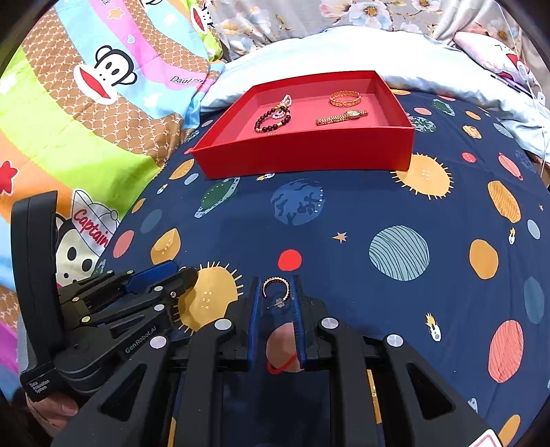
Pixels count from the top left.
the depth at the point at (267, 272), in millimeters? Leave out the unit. 166
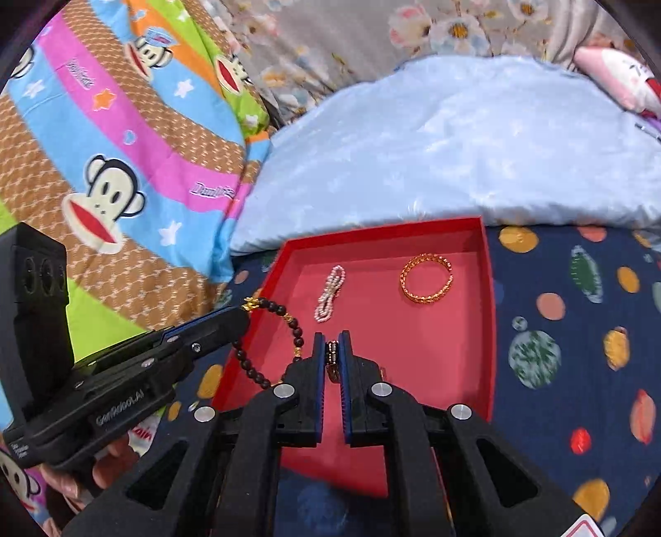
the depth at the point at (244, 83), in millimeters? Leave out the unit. 680
